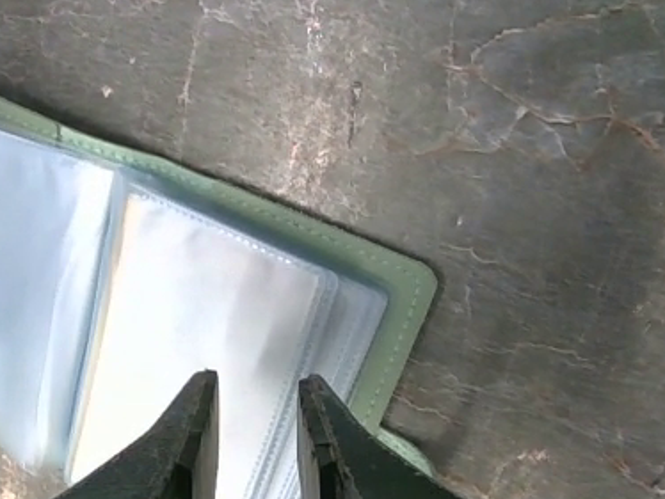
From this vantage point, how far off is pixel (580,395)? (in centimetres) A rough figure will do.
=> Depth: 15 cm.
If I'm looking through this camera, how far away is pixel (427,286)? (in centimetres) A rough figure will do.
=> That's 16 cm.
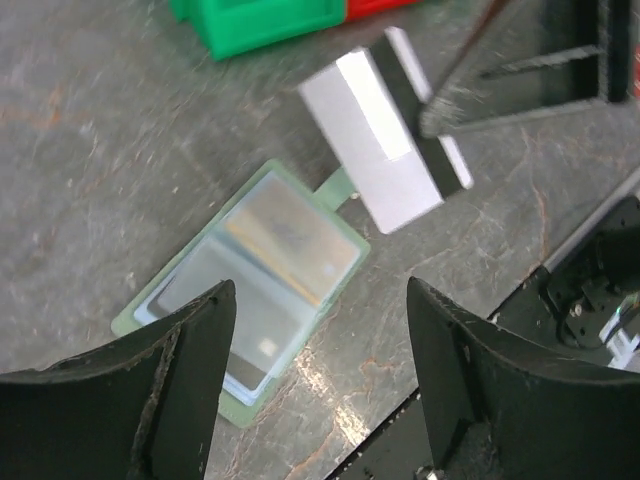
From this vantage point, how far off is pixel (119,309)? (in centimetres) A rough figure will do.
=> Depth: 24 cm.
If I'm looking through this camera, how far away is pixel (517,382)? (in centimetres) A rough figure will do.
=> That's 7 cm.
